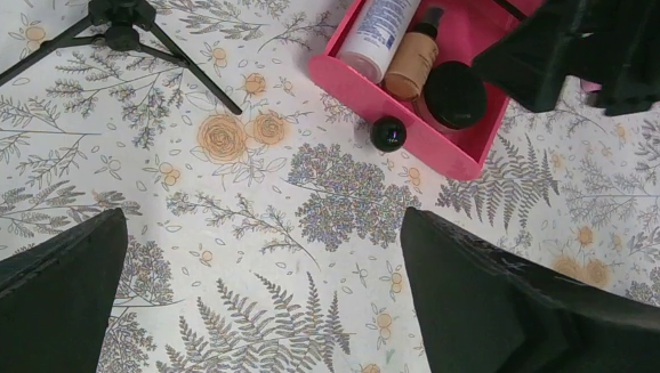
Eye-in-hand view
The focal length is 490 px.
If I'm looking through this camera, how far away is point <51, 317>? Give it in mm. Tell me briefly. I'd say 94 millimeters.
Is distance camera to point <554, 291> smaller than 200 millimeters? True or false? True.
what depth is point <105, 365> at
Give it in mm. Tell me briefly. 315 millimeters from the camera.
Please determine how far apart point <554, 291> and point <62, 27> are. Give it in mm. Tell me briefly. Estimated: 371 millimeters.
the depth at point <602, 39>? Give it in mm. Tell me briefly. 306 millimeters from the camera.
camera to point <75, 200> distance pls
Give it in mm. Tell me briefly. Close to 323 millimeters.
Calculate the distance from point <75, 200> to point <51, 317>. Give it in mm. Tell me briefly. roughly 260 millimeters
